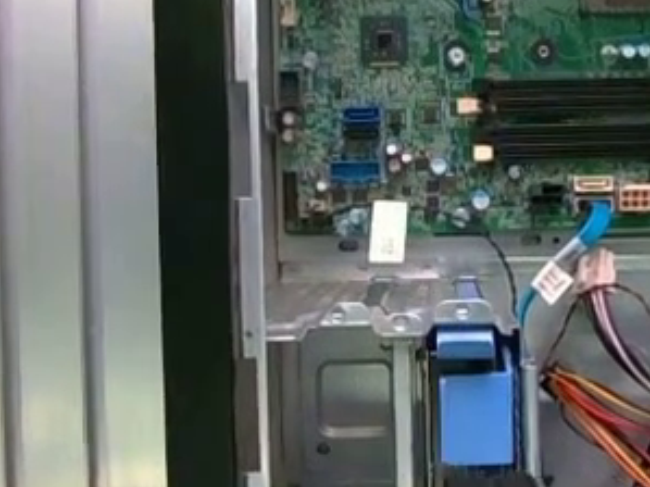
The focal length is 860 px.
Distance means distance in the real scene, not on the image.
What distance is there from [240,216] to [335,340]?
18.3 centimetres

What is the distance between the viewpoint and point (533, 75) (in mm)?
384

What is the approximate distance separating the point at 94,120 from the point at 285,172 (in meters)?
0.10

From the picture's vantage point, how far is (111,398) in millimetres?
441

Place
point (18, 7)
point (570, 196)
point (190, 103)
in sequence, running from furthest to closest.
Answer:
point (18, 7) > point (570, 196) > point (190, 103)

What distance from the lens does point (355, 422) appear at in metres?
0.42

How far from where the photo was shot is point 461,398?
0.25m

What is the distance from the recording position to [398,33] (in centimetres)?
39.0

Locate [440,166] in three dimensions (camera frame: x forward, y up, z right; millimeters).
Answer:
(384, 35, 52)

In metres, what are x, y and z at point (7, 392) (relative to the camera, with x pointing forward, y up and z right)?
(0.447, -0.072, -0.153)

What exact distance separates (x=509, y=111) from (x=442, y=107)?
1.24 inches

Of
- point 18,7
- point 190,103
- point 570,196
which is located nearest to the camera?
point 190,103

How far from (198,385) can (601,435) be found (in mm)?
176

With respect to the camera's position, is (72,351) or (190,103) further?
(72,351)

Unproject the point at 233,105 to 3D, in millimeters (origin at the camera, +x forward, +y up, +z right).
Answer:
(245, 39, -25)

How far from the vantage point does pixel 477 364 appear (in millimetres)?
255

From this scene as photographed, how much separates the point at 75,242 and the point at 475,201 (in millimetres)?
197

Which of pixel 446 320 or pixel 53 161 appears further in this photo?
pixel 53 161

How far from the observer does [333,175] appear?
1.294ft

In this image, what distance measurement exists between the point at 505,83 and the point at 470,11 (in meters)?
0.04

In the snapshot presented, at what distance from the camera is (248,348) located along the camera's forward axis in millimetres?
251

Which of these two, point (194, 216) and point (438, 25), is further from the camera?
point (438, 25)

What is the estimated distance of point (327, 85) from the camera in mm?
396
